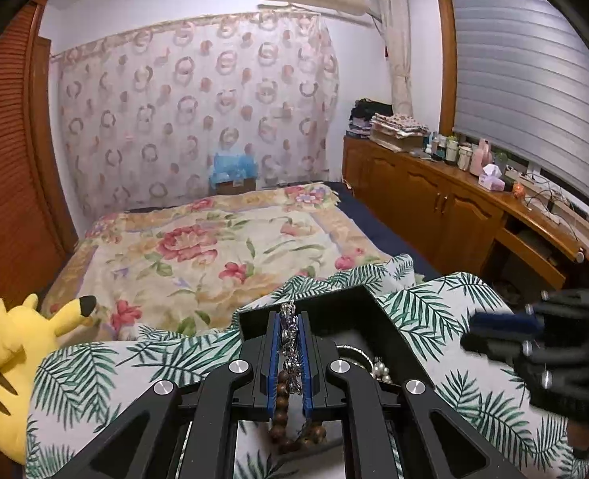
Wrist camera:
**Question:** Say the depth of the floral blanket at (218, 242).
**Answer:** That's 0.935 meters.

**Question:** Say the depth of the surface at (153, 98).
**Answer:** That's 1.370 meters.

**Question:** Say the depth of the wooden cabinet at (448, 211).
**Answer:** That's 1.168 meters.

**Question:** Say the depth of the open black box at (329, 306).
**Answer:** That's 0.230 meters.

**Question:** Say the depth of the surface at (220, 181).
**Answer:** That's 1.777 meters.

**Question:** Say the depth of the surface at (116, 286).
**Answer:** That's 0.669 meters.

